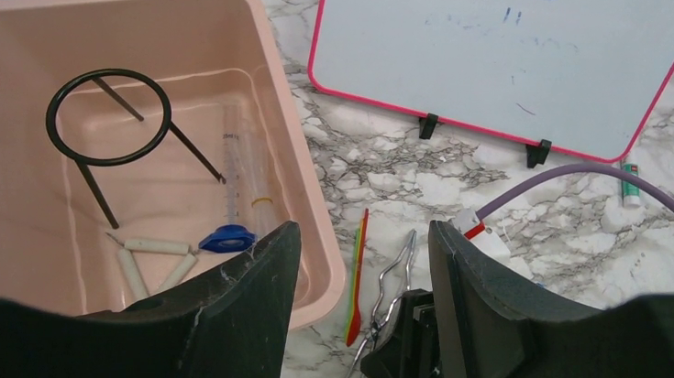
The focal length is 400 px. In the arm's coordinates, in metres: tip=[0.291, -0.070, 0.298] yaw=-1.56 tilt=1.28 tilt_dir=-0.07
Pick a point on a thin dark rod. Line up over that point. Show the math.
Thin dark rod: at (81, 166)
Where the gripper would land: (326, 282)
Gap right in the picture ~ -0.183 m
Gap up in the picture ~ 0.084 m
Picture right, in the arm's axes = (cos(yaw), sin(yaw)) = (cos(-1.56), sin(-1.56)) = (0.011, -1.000)
Picture up, in the arm's axes = (-sin(yaw), cos(yaw)) = (1.000, 0.011)
Move = gap right * picture right + gap up * picture up = -0.183 * (0.011, -1.000) + 0.084 * (1.000, 0.011) = (0.082, 0.184) m
Target = tip + move = (0.291, -0.070) + (0.082, 0.184) = (0.373, 0.114) m
Distance to move = sqrt(0.082**2 + 0.184**2) = 0.201 m
Already lined up (within 0.02 m)? 0.201 >= 0.02, so no
